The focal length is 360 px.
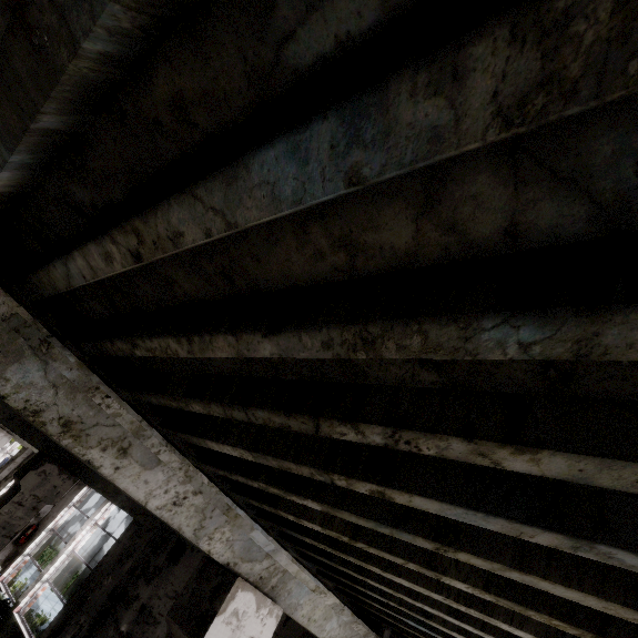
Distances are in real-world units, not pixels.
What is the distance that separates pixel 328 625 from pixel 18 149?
5.24 meters

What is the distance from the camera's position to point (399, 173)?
80 centimetres

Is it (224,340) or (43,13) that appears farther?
(224,340)

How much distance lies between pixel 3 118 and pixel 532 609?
327 centimetres

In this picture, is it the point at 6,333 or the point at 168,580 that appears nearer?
the point at 6,333

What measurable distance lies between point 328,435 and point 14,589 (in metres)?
20.3

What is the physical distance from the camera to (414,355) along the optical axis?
3.40ft

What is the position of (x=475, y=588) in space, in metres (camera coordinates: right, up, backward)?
(0.96, -1.65, -2.10)

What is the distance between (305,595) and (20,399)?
3458 millimetres

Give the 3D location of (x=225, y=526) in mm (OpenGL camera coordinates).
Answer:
(-824, -1843, -3089)

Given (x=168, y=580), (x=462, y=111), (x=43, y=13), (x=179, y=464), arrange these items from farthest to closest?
1. (x=168, y=580)
2. (x=179, y=464)
3. (x=43, y=13)
4. (x=462, y=111)

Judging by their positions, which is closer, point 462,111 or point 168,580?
point 462,111

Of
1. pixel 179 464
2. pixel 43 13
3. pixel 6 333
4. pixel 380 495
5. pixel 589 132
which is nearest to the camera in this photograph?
pixel 589 132

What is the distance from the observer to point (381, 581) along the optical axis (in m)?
3.26

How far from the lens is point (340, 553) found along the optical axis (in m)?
3.17

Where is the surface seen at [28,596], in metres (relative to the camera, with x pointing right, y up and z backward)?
(-7.52, -7.19, -9.01)

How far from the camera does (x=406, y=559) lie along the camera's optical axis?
2.38 m

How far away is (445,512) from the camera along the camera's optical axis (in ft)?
5.28

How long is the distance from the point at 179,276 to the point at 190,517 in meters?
2.24

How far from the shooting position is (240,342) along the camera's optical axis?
1.48m

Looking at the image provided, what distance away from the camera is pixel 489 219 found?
0.85 meters

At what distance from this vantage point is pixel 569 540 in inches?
50.3

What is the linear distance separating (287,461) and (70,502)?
1328 centimetres
